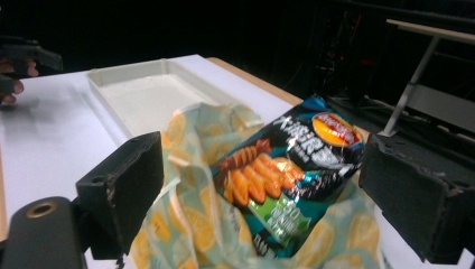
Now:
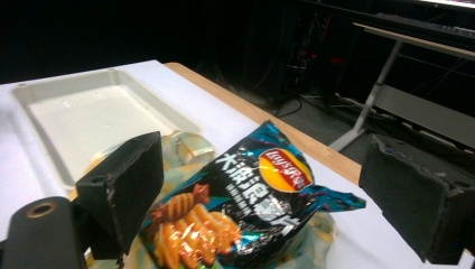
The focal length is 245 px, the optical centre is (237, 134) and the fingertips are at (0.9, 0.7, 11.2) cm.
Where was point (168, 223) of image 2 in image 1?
[235, 170]
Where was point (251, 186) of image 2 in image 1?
[308, 139]
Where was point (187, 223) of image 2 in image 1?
[253, 168]
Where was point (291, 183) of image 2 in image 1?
[343, 138]
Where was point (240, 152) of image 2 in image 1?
[294, 115]
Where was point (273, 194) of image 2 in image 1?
[328, 146]
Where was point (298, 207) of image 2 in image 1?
[350, 157]
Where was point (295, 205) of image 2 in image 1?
[347, 156]
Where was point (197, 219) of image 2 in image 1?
[262, 164]
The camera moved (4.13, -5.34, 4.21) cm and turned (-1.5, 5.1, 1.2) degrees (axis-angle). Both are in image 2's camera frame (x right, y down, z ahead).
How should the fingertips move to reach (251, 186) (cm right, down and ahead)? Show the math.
Same point in image 1: (308, 139)
Lens distortion: small
Corrected for the turn = (308, 139) rotated by (1.5, -5.1, -1.2) degrees = (285, 131)
Shift in y = 131 - 186 = -55 px
Pixels from centre = 131 - 134 = -3 px
Depth = (focal length * move down - pixels from centre * move ahead) / shift = (245 * (-5.34) - (-3) * 4.21) / (-55) = (-1308.3 - (-12.63)) / (-55) = -1295.67 / (-55) = 23.6 cm
Right of the camera = (x - centre x) * depth / focal length = (251 - 237) * 23.6 / 245 = 1.3 cm
Down from the camera = (y - centre y) * depth / focal length = (186 - 134) * 23.6 / 245 = 5.0 cm
From the fingertips = (right, down, depth) - fingertips = (1.3, 5.0, 23.6) - (0.9, 0.7, 11.2) = (0.4, 4.3, 12.4) cm
Between the fingers? no
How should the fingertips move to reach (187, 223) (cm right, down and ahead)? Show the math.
Same point in image 1: (253, 168)
Lens distortion: small
Corrected for the turn = (253, 168) rotated by (1.5, -5.1, -1.2) degrees = (232, 161)
Shift in y = 161 - 223 = -62 px
Pixels from centre = 161 - 134 = 27 px
Depth = (focal length * move down - pixels from centre * move ahead) / shift = (245 * (-5.34) - 27 * 4.21) / (-62) = (-1308.3 - 113.67) / (-62) = -1421.97 / (-62) = 22.9 cm
Right of the camera = (x - centre x) * depth / focal length = (187 - 237) * 22.9 / 245 = -4.7 cm
Down from the camera = (y - centre y) * depth / focal length = (223 - 134) * 22.9 / 245 = 8.3 cm
From the fingertips = (right, down, depth) - fingertips = (-4.7, 8.3, 22.9) - (0.9, 0.7, 11.2) = (-5.6, 7.6, 11.7) cm
Between the fingers? no
